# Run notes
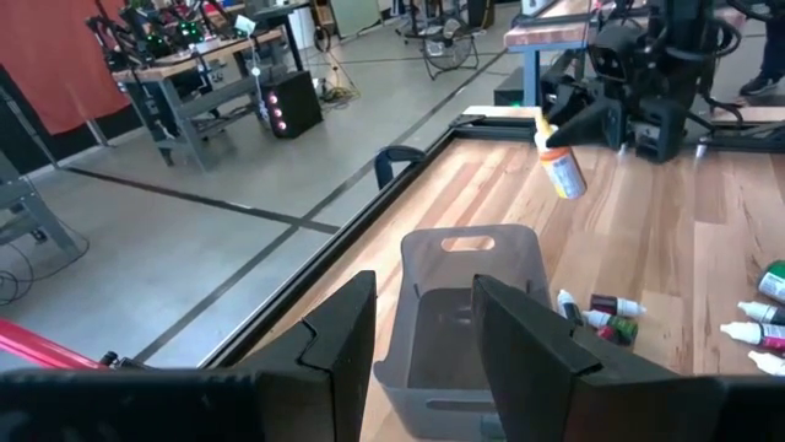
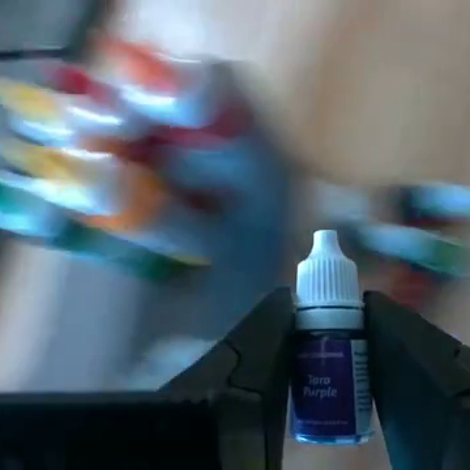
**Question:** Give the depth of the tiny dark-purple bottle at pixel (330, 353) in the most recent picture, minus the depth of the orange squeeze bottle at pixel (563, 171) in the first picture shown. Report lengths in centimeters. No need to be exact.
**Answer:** -35cm

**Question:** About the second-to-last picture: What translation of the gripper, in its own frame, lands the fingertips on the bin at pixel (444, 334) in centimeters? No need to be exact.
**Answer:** 4cm right; 19cm down; 25cm forward

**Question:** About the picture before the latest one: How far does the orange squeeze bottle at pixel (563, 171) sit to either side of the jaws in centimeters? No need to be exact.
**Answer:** 17cm right

